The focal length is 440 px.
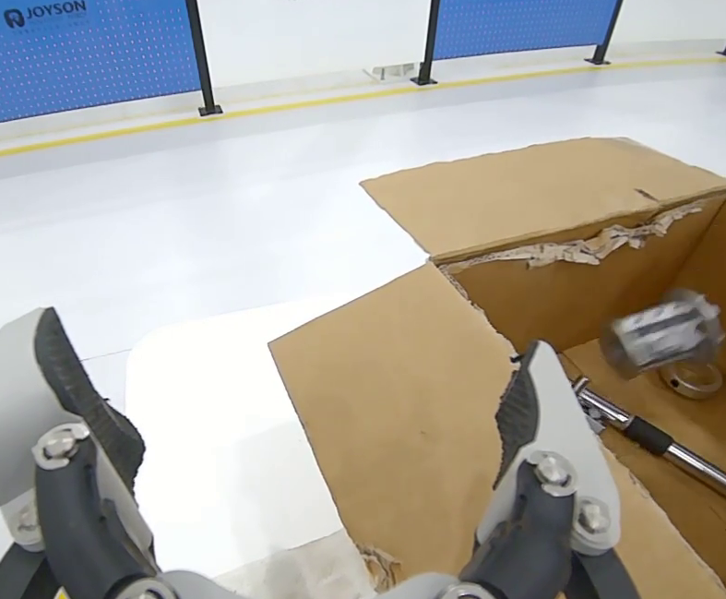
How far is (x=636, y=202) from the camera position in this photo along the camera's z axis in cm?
37.2

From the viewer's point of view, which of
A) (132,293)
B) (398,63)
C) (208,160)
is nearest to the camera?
(132,293)

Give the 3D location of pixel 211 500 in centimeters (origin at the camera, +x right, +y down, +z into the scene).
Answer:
(-12.0, 16.2, 33.3)

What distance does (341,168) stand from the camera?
2.15 metres

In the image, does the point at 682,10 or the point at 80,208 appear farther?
the point at 682,10

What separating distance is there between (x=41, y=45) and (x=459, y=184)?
2719mm

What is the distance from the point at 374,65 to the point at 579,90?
137.4cm

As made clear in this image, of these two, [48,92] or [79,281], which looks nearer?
[79,281]

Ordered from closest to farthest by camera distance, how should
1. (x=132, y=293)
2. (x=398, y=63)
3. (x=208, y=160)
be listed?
(x=132, y=293) < (x=208, y=160) < (x=398, y=63)

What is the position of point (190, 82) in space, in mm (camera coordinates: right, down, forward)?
(-991, -1260, 2485)

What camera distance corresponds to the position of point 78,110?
2.32m

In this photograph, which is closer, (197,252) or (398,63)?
(197,252)

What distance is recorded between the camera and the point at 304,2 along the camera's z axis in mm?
2487

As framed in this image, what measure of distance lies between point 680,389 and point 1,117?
3066mm

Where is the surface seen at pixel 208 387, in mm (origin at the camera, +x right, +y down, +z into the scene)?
(-149, 85, 413)

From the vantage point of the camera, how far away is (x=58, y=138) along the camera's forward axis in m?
2.32

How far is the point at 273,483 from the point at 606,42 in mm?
4132

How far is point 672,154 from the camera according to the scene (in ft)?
8.07

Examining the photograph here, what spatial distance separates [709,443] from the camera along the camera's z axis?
1.344ft

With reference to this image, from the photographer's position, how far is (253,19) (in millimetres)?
2432

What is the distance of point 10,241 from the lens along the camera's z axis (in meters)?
1.59

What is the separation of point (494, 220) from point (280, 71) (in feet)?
8.95

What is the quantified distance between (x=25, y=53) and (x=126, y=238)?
1.39 m
